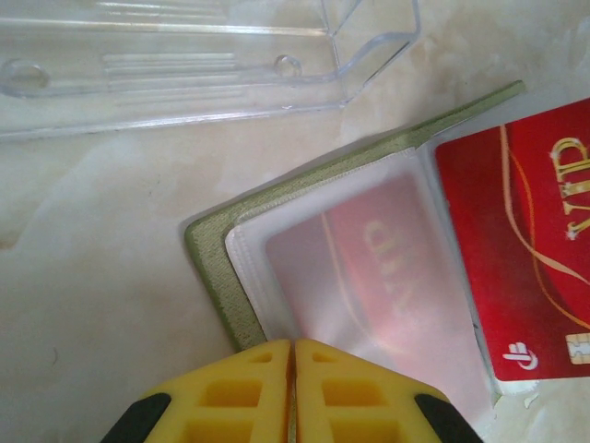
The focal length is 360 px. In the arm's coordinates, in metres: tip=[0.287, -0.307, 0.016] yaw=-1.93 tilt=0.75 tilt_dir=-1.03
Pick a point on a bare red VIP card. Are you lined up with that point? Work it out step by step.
Bare red VIP card: at (525, 249)
Spot straight below the gripper: (286, 354)
Gap right in the image ≈ 0.066 m
Gap up in the image ≈ 0.029 m
Image right, in the arm's axes = (cos(yaw), sin(yaw)) = (cos(-1.93), sin(-1.93)) = (-0.352, -0.936)
Image up, in the arm's axes = (-sin(yaw), cos(yaw)) = (0.936, -0.352)
Move = gap right × image right + gap up × image up = 0.066 × (-0.352, -0.936) + 0.029 × (0.936, -0.352) = (0.004, -0.072) m
New position = tip + move = (0.287, -0.307) + (0.004, -0.072) = (0.291, -0.379) m
Length of the move = √(0.004² + (-0.072)²) = 0.072 m
Lined up (within 0.02 m)? 0.072 ≥ 0.02, so no
